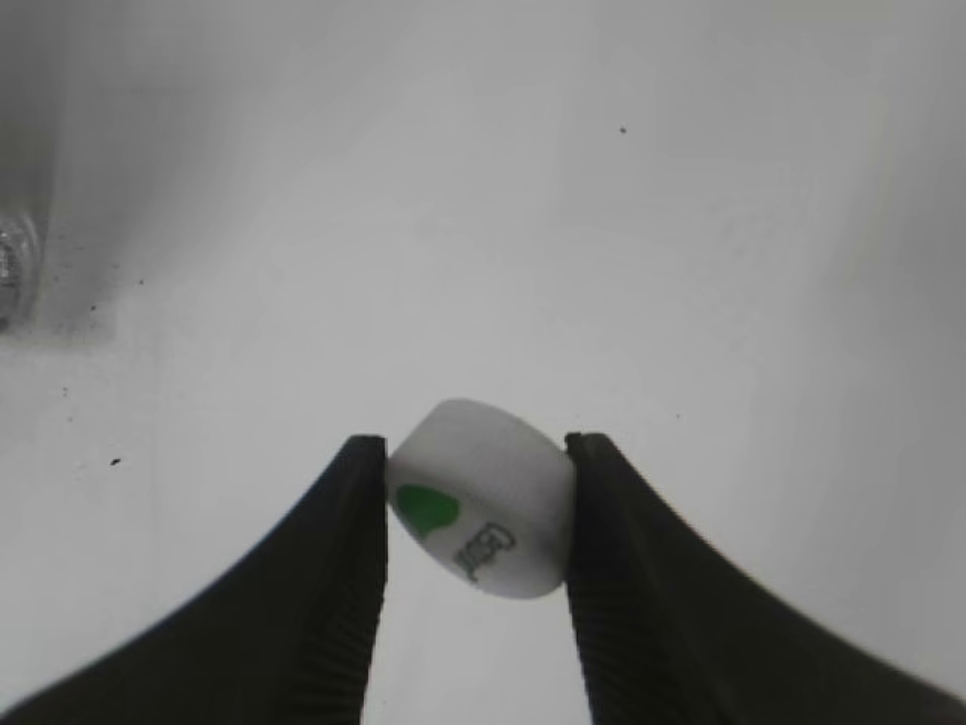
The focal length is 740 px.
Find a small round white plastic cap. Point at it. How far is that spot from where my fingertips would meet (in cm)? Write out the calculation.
Where the fingertips would meet: at (479, 490), depth ≈ 12.1 cm
Small round white plastic cap: at (480, 487), depth ≈ 10.5 cm
Ahead = object depth - fingertip depth = 10.5 - 12.1 = -1.6 cm
Right of the fingertips ≈ 0.0 cm
Down from the fingertips ≈ -0.4 cm
Straight-line distance = √(ahead² + right² + down²) = √((-1.6)² + 0.0² + (-0.4)²) = 1.6 cm
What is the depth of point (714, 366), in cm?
21.9
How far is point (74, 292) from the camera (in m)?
0.261
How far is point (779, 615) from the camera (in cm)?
7.2
